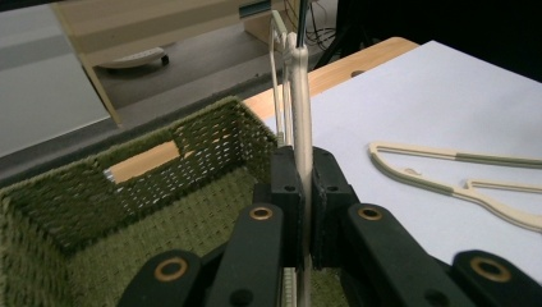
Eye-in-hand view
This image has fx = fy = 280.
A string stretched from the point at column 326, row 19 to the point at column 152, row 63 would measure 126.5 cm.
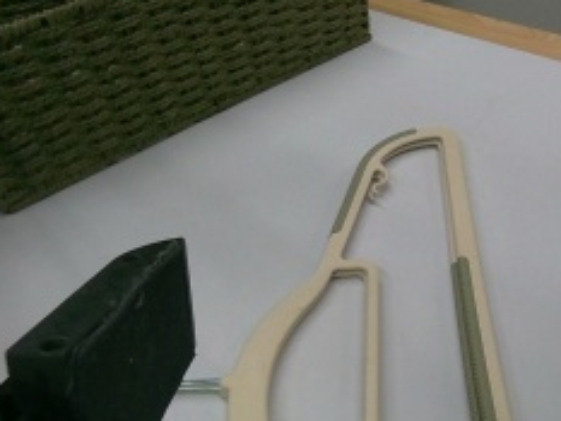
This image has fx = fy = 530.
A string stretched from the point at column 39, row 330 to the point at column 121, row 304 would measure 1.0 cm.
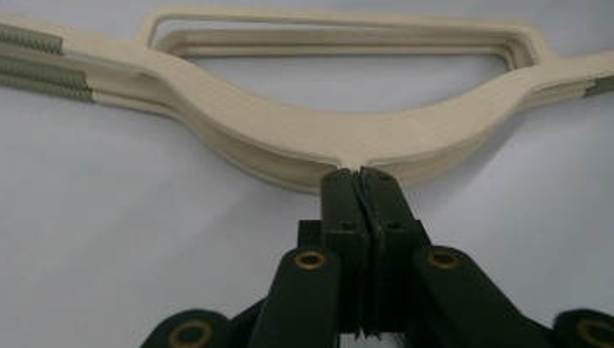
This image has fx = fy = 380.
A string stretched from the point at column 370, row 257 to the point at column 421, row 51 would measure 11.6 cm.
